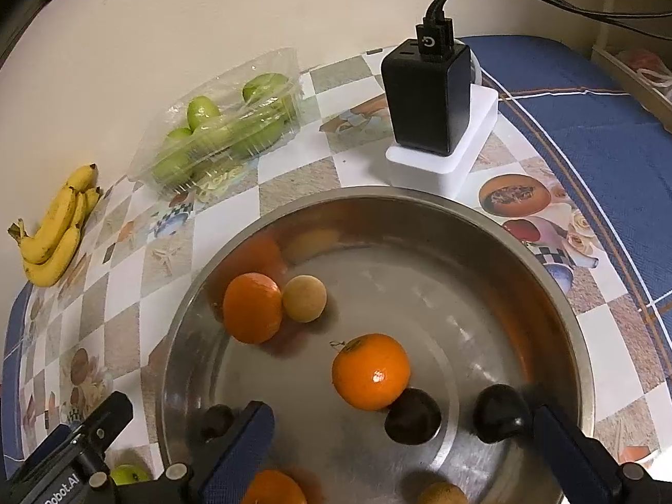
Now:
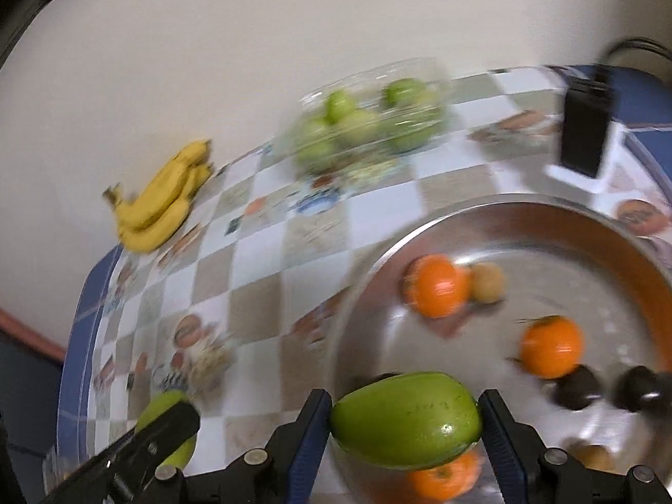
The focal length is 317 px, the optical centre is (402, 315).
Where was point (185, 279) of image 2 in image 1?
[75, 313]
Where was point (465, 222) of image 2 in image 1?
[287, 229]
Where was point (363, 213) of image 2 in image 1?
[206, 230]
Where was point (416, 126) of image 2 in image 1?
[261, 124]
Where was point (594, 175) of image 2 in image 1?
[446, 151]
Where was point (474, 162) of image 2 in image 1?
[319, 156]
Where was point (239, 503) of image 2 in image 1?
on the gripper
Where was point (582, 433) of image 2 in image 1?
[429, 466]
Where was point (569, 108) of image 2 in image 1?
[390, 74]
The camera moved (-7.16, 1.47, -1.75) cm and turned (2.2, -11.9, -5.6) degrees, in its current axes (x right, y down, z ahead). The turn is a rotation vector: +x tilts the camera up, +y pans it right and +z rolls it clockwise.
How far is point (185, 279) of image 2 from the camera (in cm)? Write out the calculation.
In image 1: (75, 313)
Lens distortion: too large to triangulate
Depth ≈ 31.2 cm
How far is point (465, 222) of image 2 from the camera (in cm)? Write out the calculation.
In image 1: (287, 229)
Lens distortion: too large to triangulate
Depth ≈ 20.4 cm
